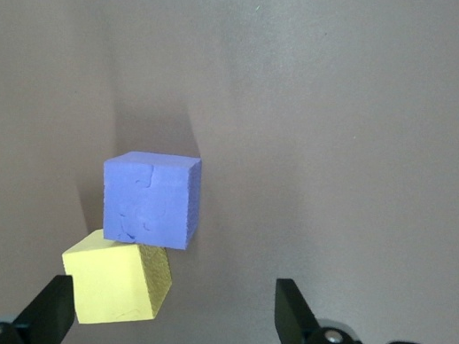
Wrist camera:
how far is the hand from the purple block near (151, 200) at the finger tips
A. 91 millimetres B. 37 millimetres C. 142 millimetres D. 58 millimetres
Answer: A. 91 millimetres
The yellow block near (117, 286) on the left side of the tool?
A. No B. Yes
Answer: B. Yes
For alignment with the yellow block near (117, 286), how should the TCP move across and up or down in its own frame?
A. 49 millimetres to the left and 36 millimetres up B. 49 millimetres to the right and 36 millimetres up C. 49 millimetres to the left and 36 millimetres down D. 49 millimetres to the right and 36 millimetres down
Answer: C. 49 millimetres to the left and 36 millimetres down
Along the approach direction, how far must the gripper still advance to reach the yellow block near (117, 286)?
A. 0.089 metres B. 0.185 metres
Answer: A. 0.089 metres
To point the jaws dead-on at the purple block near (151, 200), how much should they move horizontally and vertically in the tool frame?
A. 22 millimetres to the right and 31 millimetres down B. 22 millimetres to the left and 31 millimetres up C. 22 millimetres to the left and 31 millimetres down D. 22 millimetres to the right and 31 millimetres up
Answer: B. 22 millimetres to the left and 31 millimetres up
